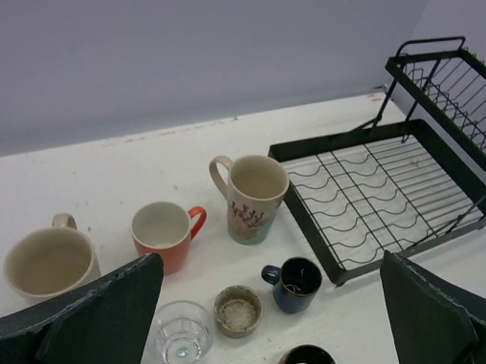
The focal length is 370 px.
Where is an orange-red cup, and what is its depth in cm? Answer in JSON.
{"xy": [165, 231], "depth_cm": 55.8}
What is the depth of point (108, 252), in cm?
58.6
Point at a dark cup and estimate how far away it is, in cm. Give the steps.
Location: (297, 281)
Endpoints: (286, 261), (303, 310)
Apparent size = sqrt((303 - 286)^2 + (310 - 261)^2) = 52 px
Actual size: about 7.7 cm
Depth = focal length * actual size / apparent size = 370 * 7.7 / 52 = 54.8 cm
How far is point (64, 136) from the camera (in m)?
0.719
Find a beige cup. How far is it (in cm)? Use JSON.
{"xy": [52, 262], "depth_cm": 45.4}
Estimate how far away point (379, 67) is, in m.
0.994
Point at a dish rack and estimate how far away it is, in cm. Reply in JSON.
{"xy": [375, 188], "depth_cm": 76.6}
